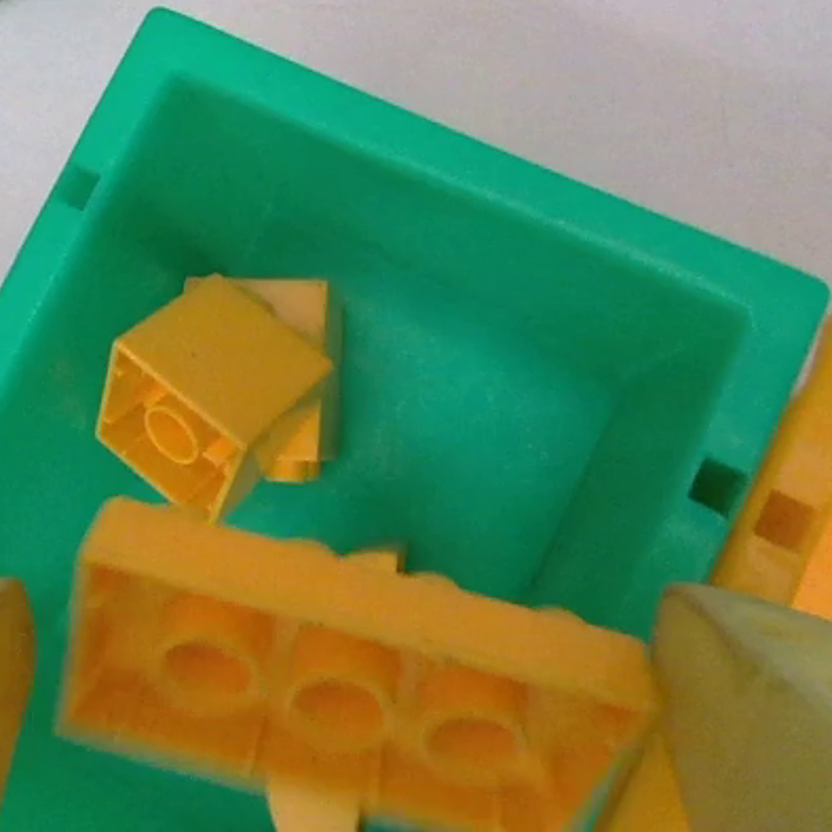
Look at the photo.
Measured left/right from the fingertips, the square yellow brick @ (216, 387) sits 2.4 centimetres left.
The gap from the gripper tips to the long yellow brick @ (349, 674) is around 0.8 centimetres.
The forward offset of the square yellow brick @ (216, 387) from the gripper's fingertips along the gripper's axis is 6.2 centimetres.
